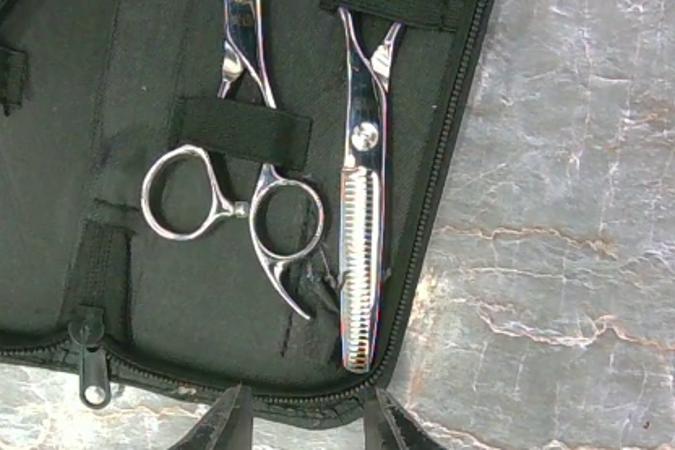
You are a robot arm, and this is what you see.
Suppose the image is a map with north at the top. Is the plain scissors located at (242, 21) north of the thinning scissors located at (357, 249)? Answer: Yes
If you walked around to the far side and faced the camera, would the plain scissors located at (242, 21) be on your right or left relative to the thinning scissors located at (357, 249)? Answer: Right
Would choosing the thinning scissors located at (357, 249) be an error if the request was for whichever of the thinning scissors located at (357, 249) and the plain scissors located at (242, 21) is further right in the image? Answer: No
